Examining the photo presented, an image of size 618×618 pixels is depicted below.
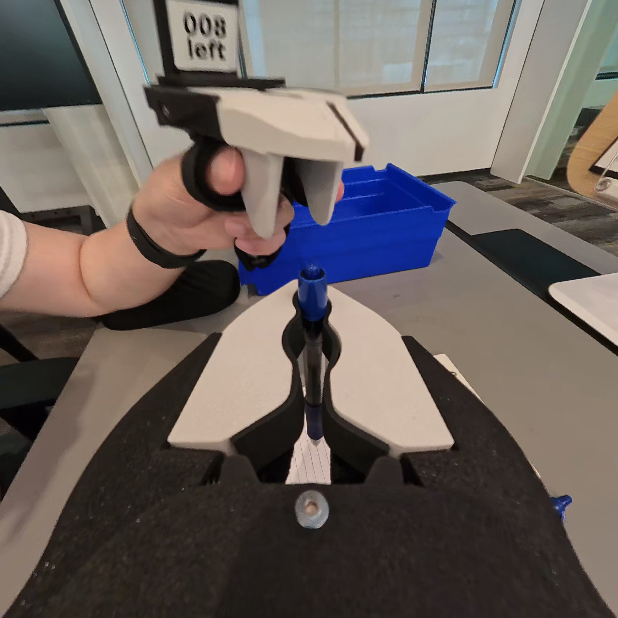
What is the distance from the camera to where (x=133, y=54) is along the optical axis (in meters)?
2.043

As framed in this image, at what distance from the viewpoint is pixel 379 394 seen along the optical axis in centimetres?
7.4

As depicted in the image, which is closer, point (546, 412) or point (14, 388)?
point (546, 412)

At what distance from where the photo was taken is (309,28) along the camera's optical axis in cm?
218.8

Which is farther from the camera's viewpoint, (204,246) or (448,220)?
(448,220)

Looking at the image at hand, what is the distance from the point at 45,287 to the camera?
31.6 centimetres

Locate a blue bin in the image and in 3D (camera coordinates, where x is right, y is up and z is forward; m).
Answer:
[371,227], at (0.080, 0.104, 0.366)

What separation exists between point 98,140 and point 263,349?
281.0cm

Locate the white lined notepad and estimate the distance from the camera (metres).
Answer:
(310, 465), 0.232 metres

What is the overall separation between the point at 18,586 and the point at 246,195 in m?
0.290

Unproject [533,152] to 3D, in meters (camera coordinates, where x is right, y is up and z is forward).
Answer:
(2.287, 1.589, 2.884)

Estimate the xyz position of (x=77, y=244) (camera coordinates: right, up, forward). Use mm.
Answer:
(-270, 74, 338)

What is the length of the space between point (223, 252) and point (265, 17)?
257.4 centimetres

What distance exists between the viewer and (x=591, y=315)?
1.088 feet

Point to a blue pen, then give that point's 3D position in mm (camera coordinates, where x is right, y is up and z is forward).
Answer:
(312, 312), at (1, -2, 108)

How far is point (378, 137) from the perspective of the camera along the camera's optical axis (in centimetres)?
267.6

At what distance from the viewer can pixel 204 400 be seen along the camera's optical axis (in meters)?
0.072

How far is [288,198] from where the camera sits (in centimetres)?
18.6
